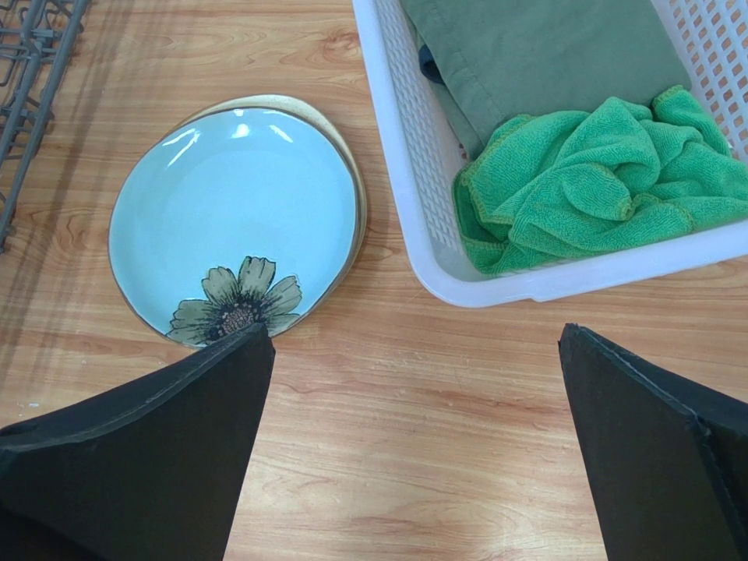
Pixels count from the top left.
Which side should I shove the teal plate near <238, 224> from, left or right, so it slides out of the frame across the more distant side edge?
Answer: Left
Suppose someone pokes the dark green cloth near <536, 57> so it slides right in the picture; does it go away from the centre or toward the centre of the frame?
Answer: Away from the centre
